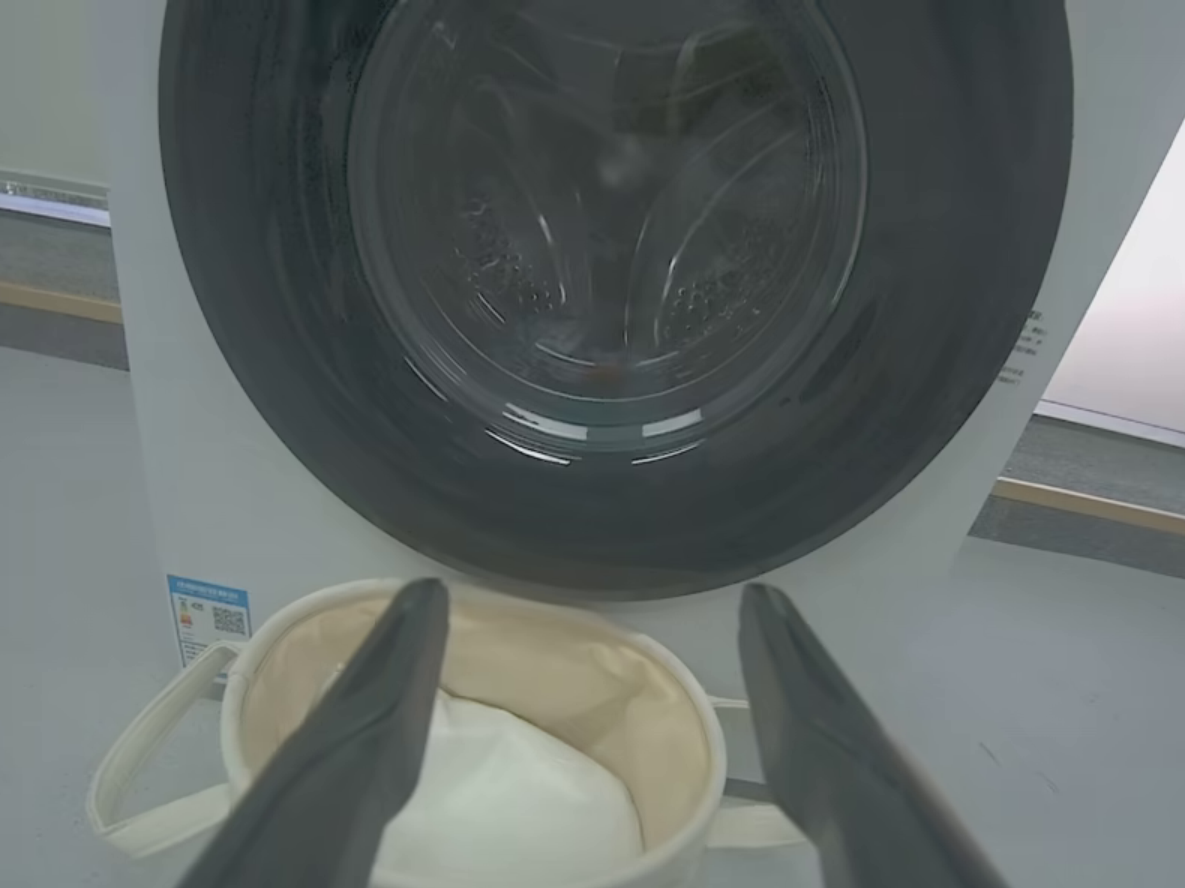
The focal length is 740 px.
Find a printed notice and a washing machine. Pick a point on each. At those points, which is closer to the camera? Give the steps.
Printed notice: pixel (206, 605), depth ≈ 63.6 cm
Washing machine: pixel (606, 279), depth ≈ 49.9 cm
Depths: 49.9 < 63.6
Closer: washing machine
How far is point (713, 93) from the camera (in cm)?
42.1
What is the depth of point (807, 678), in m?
0.08
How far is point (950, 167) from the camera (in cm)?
38.8
